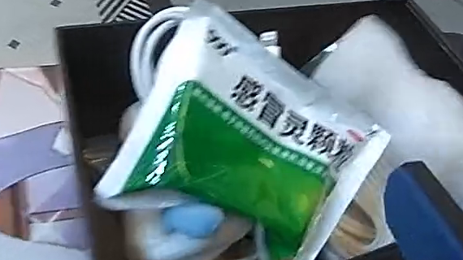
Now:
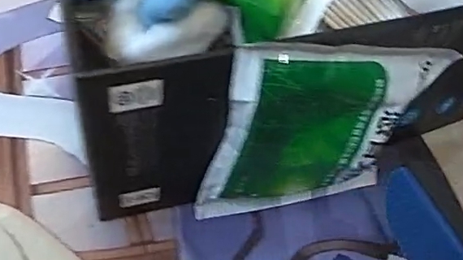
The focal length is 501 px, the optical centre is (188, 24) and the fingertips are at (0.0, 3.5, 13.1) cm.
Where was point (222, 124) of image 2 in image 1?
out of view
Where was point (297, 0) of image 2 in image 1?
[320, 202]
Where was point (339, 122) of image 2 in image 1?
out of view
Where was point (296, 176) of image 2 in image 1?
out of view
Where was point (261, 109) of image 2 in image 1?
out of view
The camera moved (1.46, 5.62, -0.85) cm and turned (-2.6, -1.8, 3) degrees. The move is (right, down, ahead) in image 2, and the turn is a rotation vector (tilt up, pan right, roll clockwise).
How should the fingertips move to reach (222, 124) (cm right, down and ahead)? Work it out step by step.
In image 1: out of view, so can't triangulate
Estimated depth ≈ 14.4 cm
Right of the camera = (x − centre x) × depth / focal length = (222 − 188) × 14.4 / 501 = 1.0 cm
Down from the camera = (y − centre y) × depth / focal length = (124 − 24) × 14.4 / 501 = 2.9 cm
Offset = (right, down, depth) − fingertips = (1.0, 2.9, 14.4) − (0.0, 3.5, 13.1) = (1.0, -0.6, 1.3) cm
Between the fingers? maybe
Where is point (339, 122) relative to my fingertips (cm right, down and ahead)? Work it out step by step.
In image 1: out of view, so can't triangulate
Estimated depth ≈ 14.0 cm
Right of the camera ≈ 4.5 cm
Down from the camera ≈ 2.9 cm
Offset = (right, down, depth) − fingertips = (4.5, 2.9, 14.0) − (0.0, 3.5, 13.1) = (4.5, -0.6, 0.9) cm
Between the fingers? maybe
